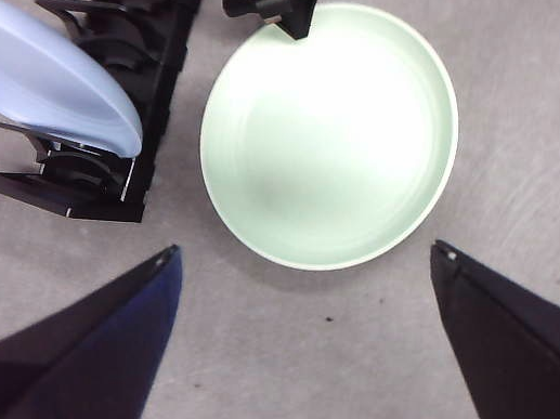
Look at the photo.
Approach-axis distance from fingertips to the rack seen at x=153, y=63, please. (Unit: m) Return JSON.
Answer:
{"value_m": 0.324}
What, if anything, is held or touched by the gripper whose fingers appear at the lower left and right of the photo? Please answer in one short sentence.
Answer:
The gripper is not holding or touching anything.
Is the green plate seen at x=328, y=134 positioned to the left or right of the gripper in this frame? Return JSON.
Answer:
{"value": "right"}
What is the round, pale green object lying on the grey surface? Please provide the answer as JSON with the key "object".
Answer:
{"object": "plate"}
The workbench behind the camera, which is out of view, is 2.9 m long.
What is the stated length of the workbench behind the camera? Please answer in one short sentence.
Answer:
The workbench is stated to be 2.9 m long.
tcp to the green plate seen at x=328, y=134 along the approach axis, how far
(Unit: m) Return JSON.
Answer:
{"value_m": 0.252}
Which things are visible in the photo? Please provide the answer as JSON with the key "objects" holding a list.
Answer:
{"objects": ["pale green plate", "pale blue plate", "black rack", "black object at the top edge", "dark gripper fingers", "grey surface"]}
